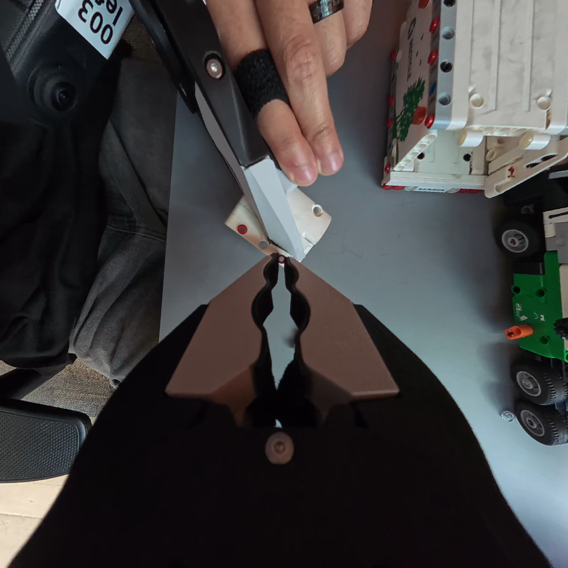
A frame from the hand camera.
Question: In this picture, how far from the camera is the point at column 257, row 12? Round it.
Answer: It's about 4 in away.

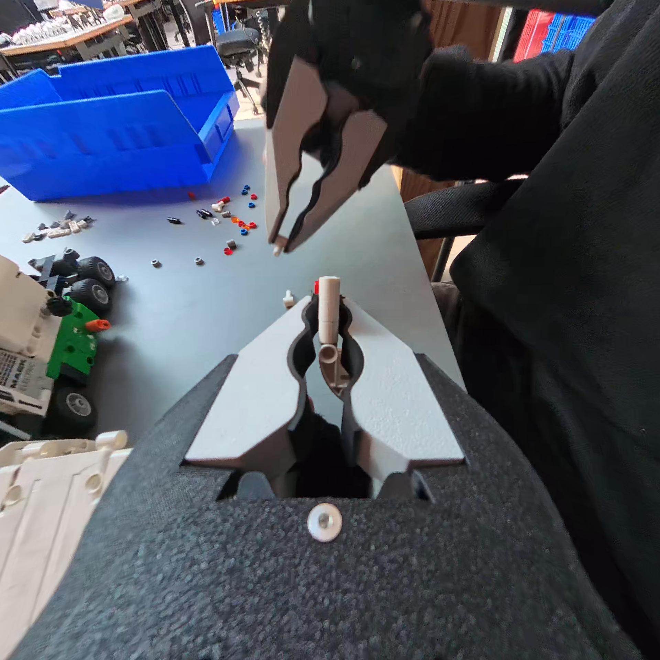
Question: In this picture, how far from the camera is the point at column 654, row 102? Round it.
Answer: It's about 6 in away.

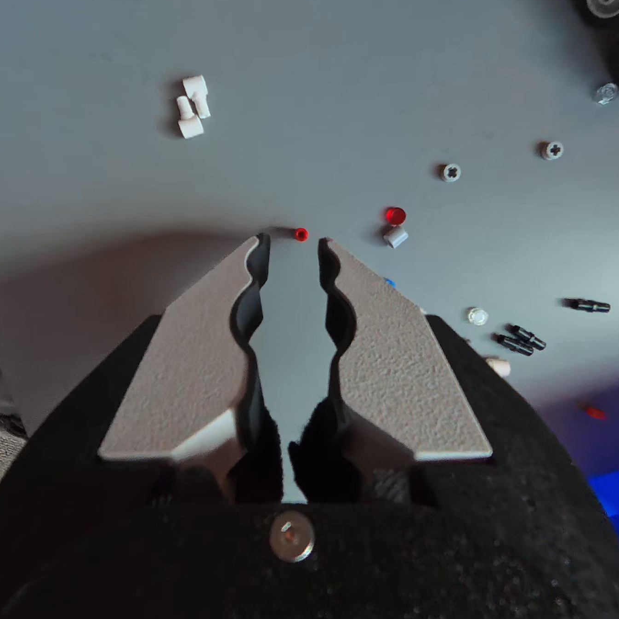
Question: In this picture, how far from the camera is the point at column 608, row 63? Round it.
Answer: It's about 6 in away.

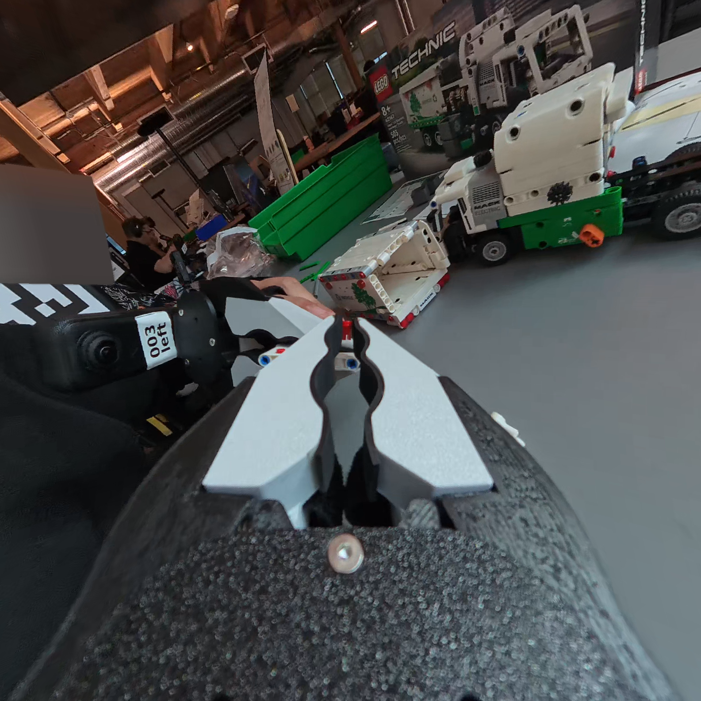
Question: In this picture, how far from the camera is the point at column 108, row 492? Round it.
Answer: It's about 10 in away.

